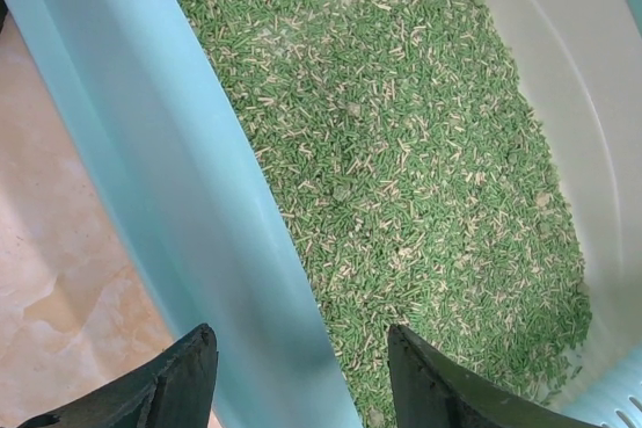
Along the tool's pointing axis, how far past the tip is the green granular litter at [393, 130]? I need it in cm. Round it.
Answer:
18 cm more.
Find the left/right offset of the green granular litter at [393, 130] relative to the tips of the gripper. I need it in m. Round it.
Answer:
From here, 0.06 m to the right.
